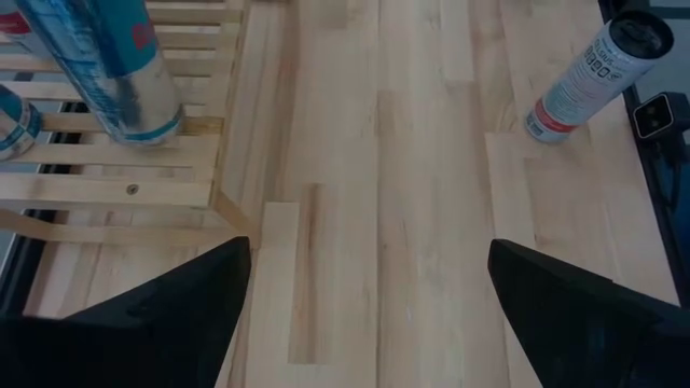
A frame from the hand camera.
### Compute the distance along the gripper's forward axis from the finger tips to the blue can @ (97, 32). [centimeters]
8.9cm.

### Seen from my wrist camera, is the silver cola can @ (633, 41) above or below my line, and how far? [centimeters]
8.1cm up.

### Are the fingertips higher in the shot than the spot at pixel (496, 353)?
Yes.

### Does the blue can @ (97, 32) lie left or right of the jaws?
Left.

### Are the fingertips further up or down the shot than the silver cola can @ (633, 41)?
Down.

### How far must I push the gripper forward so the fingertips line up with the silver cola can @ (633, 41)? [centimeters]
24.3cm.

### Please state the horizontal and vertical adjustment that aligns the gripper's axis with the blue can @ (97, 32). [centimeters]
13.3cm left and 7.3cm up.

